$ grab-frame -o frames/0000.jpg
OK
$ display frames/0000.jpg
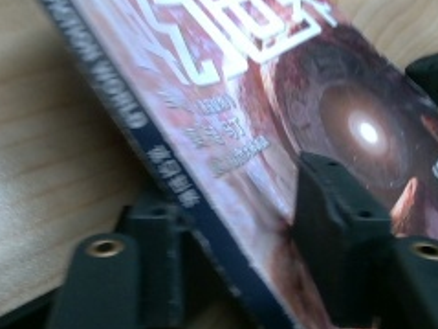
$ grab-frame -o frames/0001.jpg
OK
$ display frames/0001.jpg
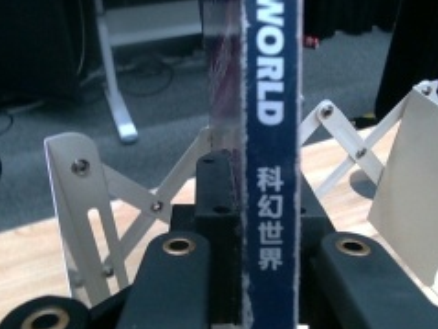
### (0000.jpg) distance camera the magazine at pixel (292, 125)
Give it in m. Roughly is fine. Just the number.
0.15

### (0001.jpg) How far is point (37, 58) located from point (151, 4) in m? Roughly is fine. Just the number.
0.51

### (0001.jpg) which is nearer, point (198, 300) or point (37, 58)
point (198, 300)

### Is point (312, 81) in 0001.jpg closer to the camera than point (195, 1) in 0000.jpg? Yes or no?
No.

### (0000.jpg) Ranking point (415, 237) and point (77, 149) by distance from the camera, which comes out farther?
point (77, 149)

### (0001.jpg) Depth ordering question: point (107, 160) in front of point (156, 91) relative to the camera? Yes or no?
Yes.

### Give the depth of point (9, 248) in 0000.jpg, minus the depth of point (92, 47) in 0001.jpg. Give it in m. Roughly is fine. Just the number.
-1.68

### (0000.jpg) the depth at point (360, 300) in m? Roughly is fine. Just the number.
0.08

